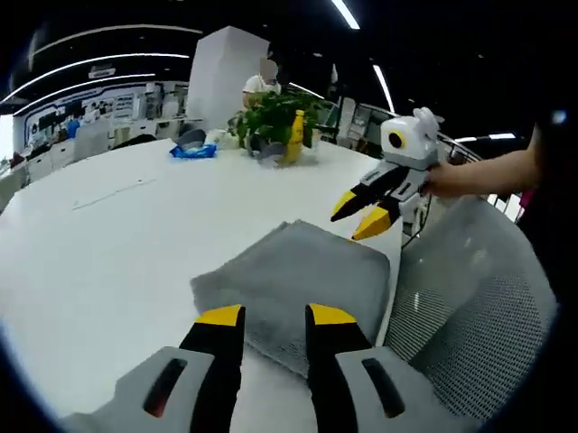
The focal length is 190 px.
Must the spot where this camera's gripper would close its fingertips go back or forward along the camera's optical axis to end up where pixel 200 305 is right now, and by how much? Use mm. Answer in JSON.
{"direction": "forward", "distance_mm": 45}

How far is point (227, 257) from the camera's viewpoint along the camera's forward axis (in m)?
0.244

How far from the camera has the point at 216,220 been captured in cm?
31.3

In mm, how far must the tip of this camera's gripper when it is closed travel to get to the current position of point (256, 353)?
76

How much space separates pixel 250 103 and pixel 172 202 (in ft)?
2.105

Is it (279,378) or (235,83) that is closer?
(279,378)

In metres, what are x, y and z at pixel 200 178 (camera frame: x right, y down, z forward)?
(-0.211, -0.108, 0.461)

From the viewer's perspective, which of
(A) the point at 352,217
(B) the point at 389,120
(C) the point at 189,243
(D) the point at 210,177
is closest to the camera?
(B) the point at 389,120

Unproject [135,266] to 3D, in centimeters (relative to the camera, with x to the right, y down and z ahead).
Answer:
(-19.0, 6.1, 19.0)

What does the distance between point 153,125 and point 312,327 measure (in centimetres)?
286.3

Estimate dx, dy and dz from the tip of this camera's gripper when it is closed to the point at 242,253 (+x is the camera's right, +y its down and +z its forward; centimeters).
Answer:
(-4.9, -0.6, 12.2)

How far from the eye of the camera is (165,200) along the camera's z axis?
33.7cm

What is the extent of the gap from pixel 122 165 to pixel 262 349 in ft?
2.318

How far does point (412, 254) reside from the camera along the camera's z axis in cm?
30.4

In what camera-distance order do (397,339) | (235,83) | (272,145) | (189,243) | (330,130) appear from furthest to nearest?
(235,83) → (330,130) → (272,145) → (189,243) → (397,339)

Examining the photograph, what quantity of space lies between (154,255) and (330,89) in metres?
2.138

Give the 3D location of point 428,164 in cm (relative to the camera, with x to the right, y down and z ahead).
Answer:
(19.6, -7.3, 19.1)

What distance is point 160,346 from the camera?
0.394 ft

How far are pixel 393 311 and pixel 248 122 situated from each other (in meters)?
0.728

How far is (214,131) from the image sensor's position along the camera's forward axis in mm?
727

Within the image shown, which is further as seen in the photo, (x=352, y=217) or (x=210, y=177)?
(x=210, y=177)

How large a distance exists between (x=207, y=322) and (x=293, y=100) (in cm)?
74.9

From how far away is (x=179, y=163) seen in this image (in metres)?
0.541

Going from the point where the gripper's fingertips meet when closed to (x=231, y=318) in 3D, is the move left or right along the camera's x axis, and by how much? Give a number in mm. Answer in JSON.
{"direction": "left", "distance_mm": 23}

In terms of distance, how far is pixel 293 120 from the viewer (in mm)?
645

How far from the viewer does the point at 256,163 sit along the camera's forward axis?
641 millimetres

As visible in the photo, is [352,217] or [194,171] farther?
[194,171]
